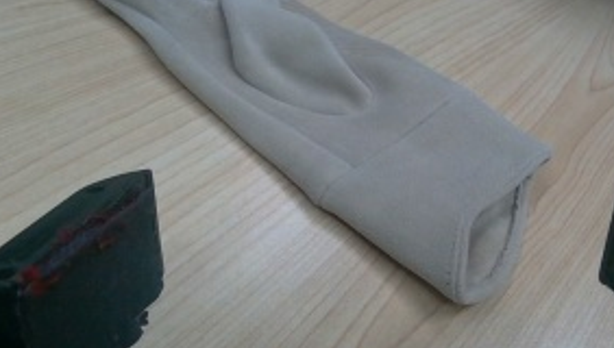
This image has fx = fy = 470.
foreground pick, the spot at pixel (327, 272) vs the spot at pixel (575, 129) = the spot at pixel (327, 272)
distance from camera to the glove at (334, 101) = 0.203 m
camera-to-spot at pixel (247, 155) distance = 0.178 m
